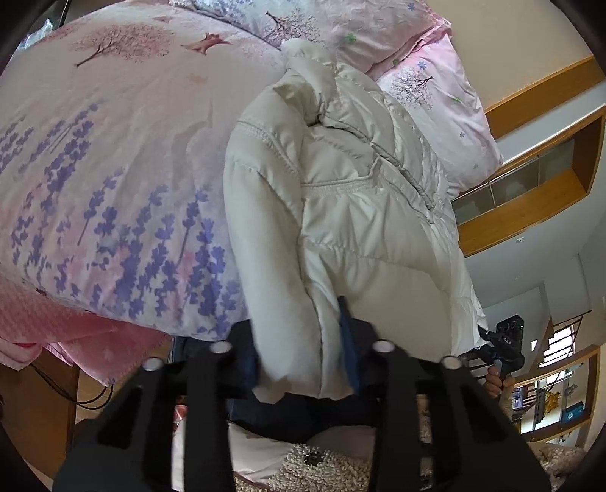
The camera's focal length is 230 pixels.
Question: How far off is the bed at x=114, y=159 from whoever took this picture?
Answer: The bed at x=114, y=159 sits about 9.0 cm away.

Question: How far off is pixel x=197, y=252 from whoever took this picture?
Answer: Pixel x=197, y=252 sits about 11.1 cm away.

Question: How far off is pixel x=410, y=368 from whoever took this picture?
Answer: Pixel x=410, y=368 sits about 6.4 cm away.

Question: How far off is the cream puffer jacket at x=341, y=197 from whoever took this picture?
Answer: The cream puffer jacket at x=341, y=197 sits about 14.1 cm away.

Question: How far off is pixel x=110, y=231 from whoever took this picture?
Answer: Pixel x=110, y=231 sits about 8.1 cm away.

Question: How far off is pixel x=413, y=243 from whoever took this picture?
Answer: Pixel x=413, y=243 sits about 16.1 cm away.

